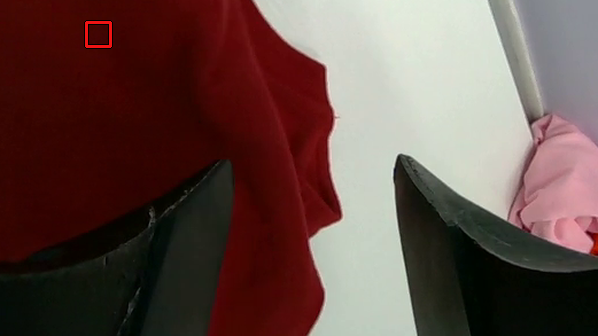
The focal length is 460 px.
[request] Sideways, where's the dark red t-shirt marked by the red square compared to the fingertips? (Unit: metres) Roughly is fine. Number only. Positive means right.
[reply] -0.08
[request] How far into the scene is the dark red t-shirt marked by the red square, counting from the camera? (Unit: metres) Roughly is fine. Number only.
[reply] 0.17
